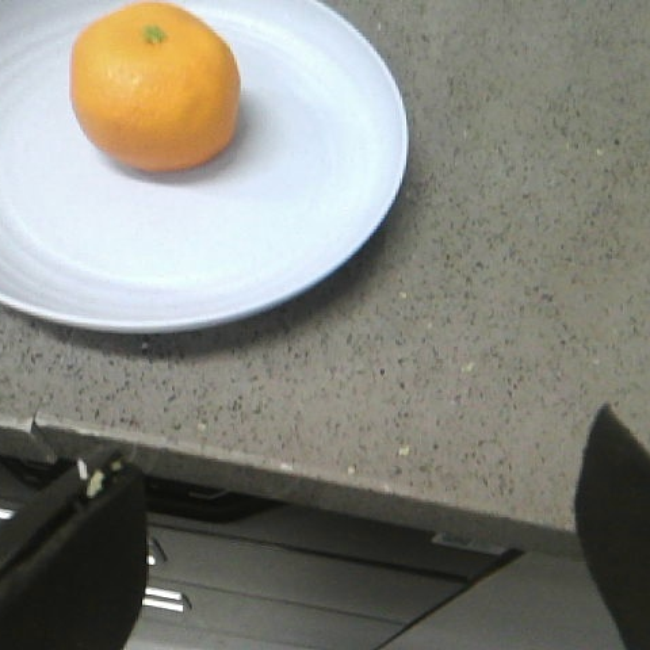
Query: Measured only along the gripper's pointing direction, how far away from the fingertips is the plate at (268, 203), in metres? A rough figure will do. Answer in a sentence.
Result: For the fingertips to be even with the plate at (268, 203), the arm must advance 0.22 metres.
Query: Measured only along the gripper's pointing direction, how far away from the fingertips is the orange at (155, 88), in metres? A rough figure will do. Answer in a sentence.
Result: For the fingertips to be even with the orange at (155, 88), the arm must advance 0.19 metres.
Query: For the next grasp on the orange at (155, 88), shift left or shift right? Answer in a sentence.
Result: Horizontally, the orange at (155, 88) is offset from the gripper to the left.
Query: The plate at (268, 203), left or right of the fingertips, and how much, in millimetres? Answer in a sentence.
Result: I need to move sideways to line up with the plate at (268, 203), and the move is 40 millimetres left.
